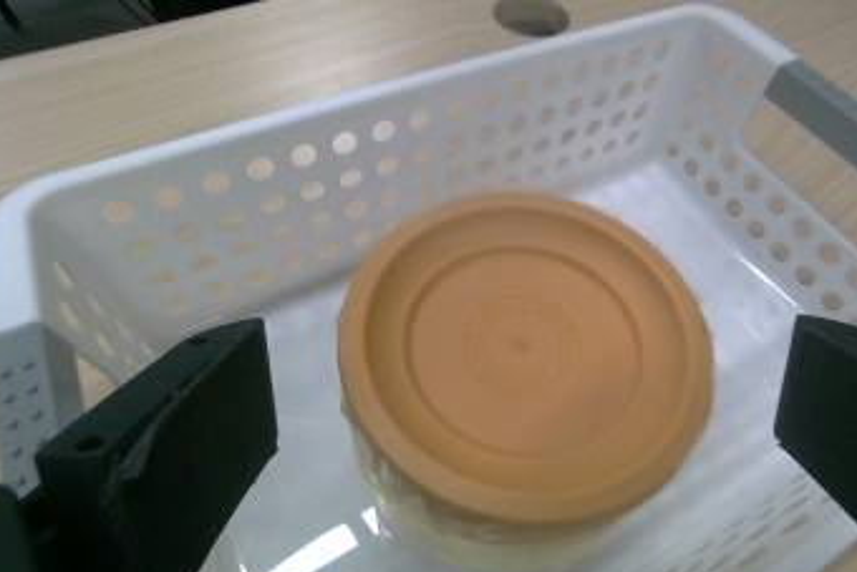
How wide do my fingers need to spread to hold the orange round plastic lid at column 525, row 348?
about 0.076 meters
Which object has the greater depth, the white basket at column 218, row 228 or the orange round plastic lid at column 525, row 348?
the white basket
